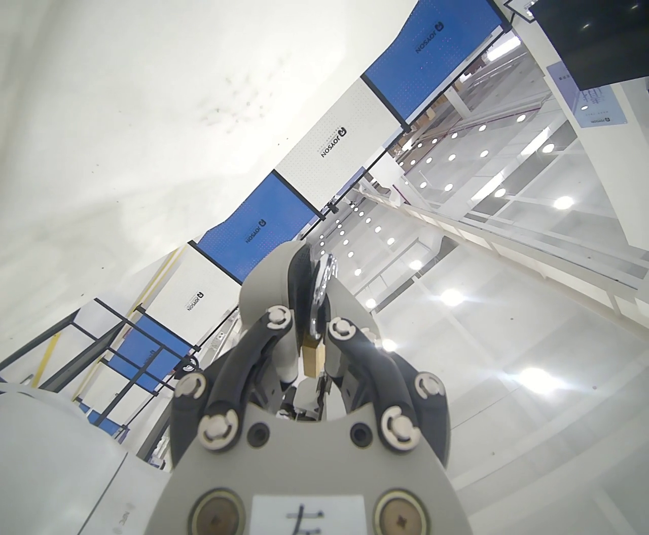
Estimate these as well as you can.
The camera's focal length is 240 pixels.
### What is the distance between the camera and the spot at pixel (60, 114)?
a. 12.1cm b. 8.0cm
b.

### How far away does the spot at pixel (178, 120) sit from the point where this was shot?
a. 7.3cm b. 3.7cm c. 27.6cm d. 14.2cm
d.

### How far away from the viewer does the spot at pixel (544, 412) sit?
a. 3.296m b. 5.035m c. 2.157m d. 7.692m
b.

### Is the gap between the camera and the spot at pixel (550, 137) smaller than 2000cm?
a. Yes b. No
a.

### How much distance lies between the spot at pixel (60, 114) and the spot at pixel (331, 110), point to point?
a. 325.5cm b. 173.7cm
a.

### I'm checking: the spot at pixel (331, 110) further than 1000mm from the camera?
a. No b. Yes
b.

